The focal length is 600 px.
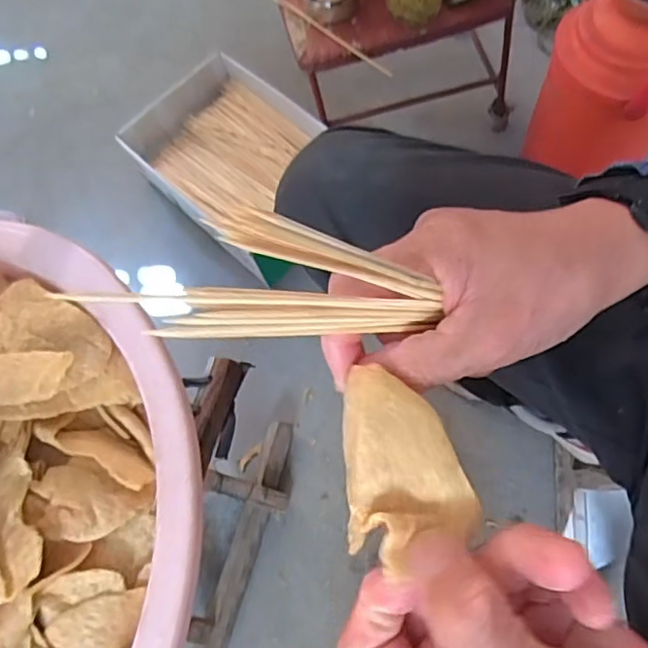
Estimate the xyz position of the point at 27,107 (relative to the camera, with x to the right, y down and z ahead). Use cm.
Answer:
(-48.5, -35.9, 98.1)

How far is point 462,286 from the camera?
234 mm

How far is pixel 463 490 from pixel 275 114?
2.352 feet

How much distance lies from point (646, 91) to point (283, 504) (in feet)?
1.95

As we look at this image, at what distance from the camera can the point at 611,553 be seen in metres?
0.69

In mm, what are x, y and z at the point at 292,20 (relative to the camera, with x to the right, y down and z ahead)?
(-38, -364, 678)

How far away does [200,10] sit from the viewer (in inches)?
37.88

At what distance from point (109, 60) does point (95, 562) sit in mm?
852

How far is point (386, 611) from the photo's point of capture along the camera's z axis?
0.747ft

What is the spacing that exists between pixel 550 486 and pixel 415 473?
0.56m

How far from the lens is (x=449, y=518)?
0.23 m

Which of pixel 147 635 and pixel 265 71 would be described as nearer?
pixel 147 635

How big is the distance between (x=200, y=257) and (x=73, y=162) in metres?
0.26

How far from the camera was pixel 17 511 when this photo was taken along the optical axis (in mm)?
345

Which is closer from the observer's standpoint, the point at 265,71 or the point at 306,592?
the point at 306,592

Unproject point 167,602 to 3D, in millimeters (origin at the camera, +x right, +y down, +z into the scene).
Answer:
(-71, 126, 308)

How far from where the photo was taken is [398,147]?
407mm

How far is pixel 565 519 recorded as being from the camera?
69.7 cm

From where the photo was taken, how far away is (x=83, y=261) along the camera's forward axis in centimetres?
38.5

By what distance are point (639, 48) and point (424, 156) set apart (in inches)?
12.53

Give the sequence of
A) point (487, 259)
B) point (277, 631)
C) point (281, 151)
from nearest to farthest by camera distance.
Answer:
1. point (487, 259)
2. point (277, 631)
3. point (281, 151)

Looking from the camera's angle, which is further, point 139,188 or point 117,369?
point 139,188

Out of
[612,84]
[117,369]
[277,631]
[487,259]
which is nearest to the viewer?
[487,259]
